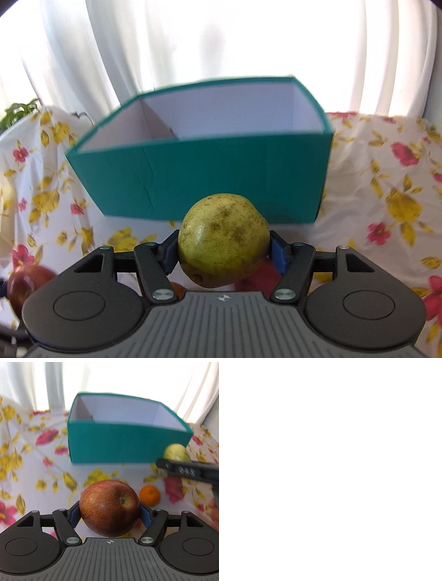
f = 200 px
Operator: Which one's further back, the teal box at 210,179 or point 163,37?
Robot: It would be point 163,37.
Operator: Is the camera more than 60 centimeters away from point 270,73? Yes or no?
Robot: No
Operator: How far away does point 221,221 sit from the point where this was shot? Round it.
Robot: 10 centimeters.
